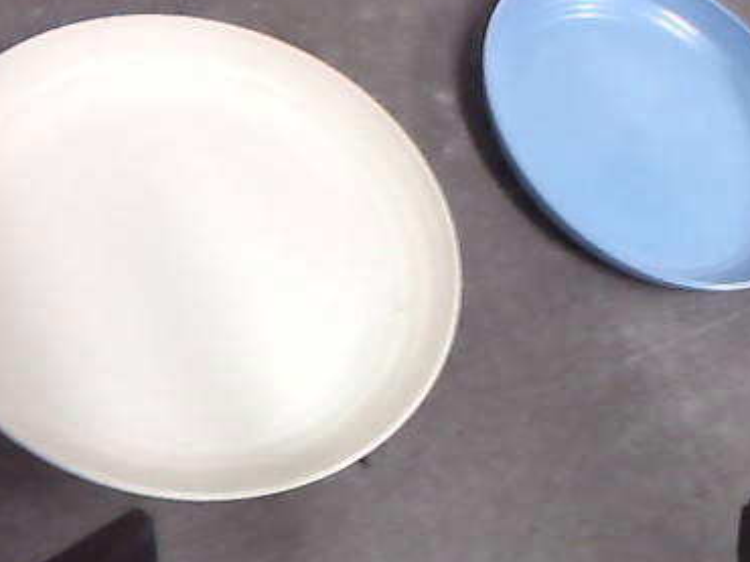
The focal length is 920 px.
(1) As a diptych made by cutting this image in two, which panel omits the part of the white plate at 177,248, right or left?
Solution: right
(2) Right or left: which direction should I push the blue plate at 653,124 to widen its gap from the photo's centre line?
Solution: right
